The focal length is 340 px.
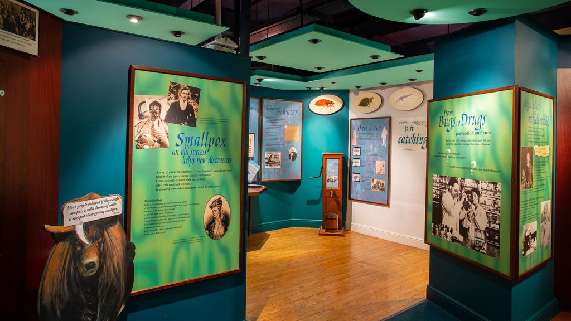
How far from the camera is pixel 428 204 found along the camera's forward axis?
3.54 meters

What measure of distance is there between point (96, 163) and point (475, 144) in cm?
298

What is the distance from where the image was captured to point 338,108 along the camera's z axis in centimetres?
660

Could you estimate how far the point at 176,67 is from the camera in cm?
242

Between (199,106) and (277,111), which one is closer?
(199,106)

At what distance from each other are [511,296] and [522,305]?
0.76 feet

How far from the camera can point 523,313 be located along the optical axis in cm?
291

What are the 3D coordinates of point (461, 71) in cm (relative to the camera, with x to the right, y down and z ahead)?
(163, -82, 318)

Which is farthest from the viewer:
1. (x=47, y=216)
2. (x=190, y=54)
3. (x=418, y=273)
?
(x=418, y=273)

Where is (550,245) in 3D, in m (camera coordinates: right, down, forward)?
(2.46, 0.79, 3.20)

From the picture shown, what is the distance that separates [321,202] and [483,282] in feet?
12.6

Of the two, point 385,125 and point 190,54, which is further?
point 385,125

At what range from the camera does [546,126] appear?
306 cm

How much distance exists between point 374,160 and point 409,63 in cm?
223

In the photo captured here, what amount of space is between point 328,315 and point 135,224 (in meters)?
2.05

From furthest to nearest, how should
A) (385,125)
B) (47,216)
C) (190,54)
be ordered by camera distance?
(385,125) → (190,54) → (47,216)

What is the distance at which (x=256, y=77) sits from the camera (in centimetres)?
541

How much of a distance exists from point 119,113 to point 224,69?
0.85m

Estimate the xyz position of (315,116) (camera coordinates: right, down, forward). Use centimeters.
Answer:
(59, -85, 671)

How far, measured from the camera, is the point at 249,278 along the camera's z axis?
4184 millimetres

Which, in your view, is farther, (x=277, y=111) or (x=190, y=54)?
(x=277, y=111)

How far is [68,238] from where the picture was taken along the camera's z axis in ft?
5.15

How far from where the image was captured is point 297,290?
388 centimetres
